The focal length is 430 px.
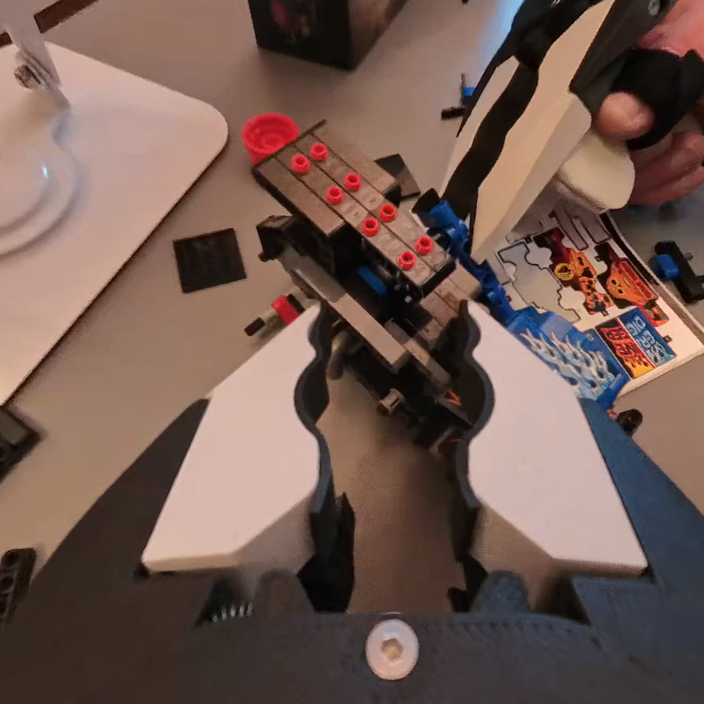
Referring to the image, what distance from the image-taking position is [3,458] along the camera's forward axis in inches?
7.58

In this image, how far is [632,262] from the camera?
0.23m

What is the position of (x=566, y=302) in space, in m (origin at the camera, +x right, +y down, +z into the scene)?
(0.117, -0.027, 0.217)

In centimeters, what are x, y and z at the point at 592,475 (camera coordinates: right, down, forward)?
(4.3, 2.2, 7.1)

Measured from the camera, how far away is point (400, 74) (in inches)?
11.46

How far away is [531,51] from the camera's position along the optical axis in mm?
184

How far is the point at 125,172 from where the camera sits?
0.26 m

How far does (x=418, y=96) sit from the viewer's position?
0.925ft

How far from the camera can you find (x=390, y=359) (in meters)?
0.14

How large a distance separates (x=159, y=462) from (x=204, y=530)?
1.9cm

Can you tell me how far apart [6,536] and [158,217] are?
6.30 inches

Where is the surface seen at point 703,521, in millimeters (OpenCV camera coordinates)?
(56, 27, 61)

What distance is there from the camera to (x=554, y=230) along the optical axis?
0.773ft

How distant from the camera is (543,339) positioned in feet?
0.49

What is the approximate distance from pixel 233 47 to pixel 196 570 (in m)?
0.34
